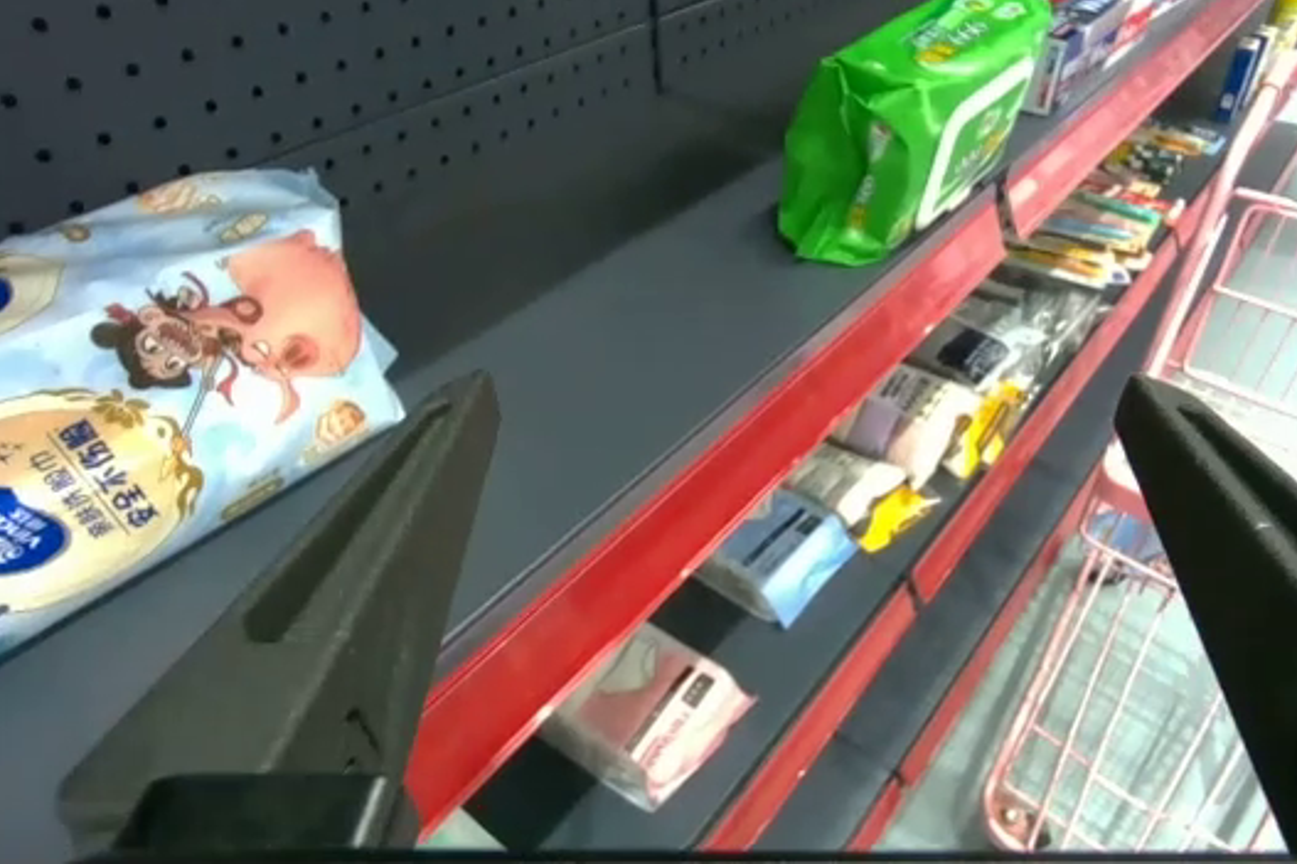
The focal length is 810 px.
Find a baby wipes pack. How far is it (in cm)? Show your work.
Location: (136, 422)
Endpoints: (68, 221), (191, 542)
Span in the image = √((191 - 68)² + (542 - 221)²) = 344 px
Physical span ≈ 12.3 cm
Distance from the camera = focal length · physical span / span in the image = 810 · 12.3 / 344 = 29.0 cm
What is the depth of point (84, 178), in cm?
40.7
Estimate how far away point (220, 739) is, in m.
0.069
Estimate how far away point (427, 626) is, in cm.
10.2
